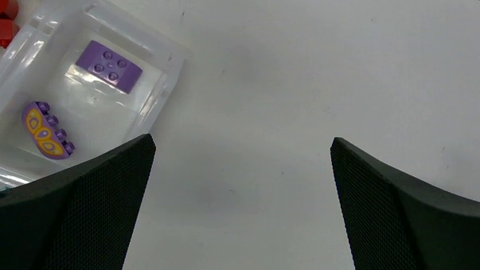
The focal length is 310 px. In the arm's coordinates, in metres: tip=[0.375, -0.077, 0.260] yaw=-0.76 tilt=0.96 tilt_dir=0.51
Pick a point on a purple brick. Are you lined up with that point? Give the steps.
Purple brick: pixel (98, 60)
Spot straight below the gripper: (170, 121)
Offset right in the picture ≈ -0.079 m
Offset up in the picture ≈ 0.066 m
Picture right, in the arm's axes = (cos(yaw), sin(yaw)) = (cos(-0.76), sin(-0.76)) = (0.725, -0.689)
Picture up, in the arm's axes = (-sin(yaw), cos(yaw)) = (0.689, 0.725)
Move = offset right · picture right + offset up · picture up = -0.079 · (0.725, -0.689) + 0.066 · (0.689, 0.725) = (-0.012, 0.102) m
Target = tip + move = (0.375, -0.077) + (-0.012, 0.102) = (0.363, 0.025) m
Length of the move = √((-0.012)² + 0.102²) = 0.103 m
Lined up (within 0.02 m)? 0.103 ≥ 0.02, so no
